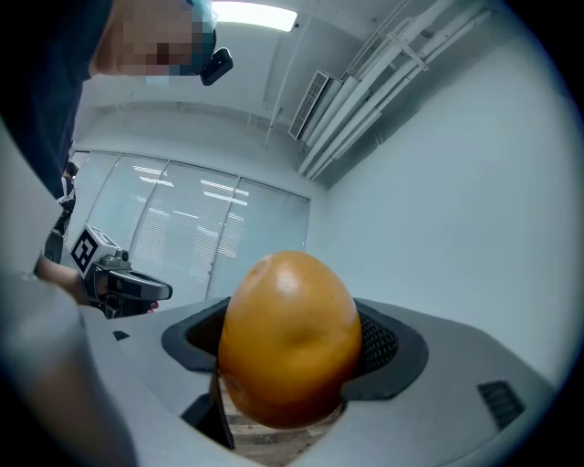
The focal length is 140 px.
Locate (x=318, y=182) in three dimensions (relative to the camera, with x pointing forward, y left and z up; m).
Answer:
(2.352, -0.457, 0.869)

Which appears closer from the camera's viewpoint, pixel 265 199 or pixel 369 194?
pixel 369 194

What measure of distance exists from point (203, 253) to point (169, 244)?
0.47 meters

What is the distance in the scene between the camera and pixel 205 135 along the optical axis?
1822 mm

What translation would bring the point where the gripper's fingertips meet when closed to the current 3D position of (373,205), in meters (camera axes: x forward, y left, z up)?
(1.184, -0.846, 0.322)

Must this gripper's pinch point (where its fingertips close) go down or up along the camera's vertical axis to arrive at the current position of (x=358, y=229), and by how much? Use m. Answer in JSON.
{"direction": "up", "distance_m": 0.078}

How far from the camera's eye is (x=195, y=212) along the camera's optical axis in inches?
61.80

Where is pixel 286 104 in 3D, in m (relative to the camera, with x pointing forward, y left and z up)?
(1.702, 0.082, 1.991)

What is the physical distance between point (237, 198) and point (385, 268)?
1.89 metres

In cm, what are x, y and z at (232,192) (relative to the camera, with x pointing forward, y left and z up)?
(179.5, 83.5, 54.1)

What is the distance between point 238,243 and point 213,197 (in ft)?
2.35

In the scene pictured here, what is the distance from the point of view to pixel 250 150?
2043mm

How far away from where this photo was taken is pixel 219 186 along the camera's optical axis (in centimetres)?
175.0

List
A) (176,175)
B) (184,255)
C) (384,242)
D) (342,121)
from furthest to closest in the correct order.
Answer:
1. (176,175)
2. (184,255)
3. (342,121)
4. (384,242)

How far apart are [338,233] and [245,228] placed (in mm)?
1227

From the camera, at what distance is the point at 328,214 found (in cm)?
213.4

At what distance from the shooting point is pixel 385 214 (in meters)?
1.12

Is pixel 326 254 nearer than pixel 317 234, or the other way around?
pixel 326 254

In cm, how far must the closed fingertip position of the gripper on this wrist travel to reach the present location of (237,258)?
169.0

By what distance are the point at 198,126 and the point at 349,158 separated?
2.65m

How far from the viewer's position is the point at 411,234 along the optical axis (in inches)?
33.14

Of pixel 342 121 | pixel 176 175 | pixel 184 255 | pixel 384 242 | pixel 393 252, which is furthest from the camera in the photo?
pixel 176 175

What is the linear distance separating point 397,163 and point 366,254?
3.109ft

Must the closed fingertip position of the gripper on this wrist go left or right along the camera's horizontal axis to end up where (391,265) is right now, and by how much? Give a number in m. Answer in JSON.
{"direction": "right", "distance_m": 0.795}

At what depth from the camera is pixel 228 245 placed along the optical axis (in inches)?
64.16

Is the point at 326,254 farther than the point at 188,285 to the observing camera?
Yes

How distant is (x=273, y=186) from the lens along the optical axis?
2013 millimetres
